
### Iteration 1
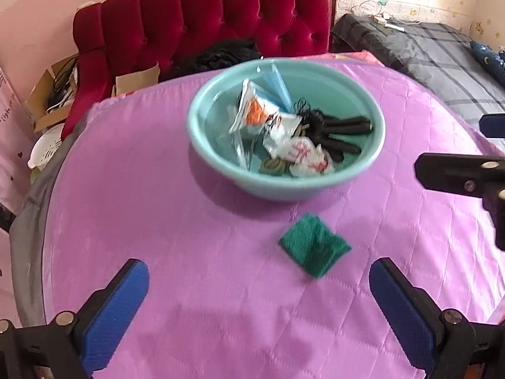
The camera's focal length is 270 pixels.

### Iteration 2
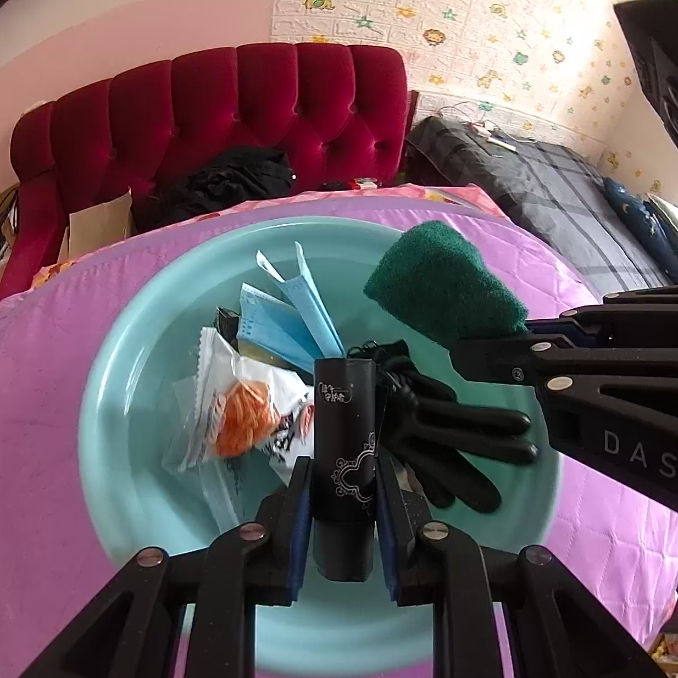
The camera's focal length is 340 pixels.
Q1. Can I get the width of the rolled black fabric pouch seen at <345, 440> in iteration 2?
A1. 0.020 m

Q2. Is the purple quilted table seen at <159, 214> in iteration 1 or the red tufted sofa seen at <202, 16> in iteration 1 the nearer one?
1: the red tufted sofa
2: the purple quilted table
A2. 2

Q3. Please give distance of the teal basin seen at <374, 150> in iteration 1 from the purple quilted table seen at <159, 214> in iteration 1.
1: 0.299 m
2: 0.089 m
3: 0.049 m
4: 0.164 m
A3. 1

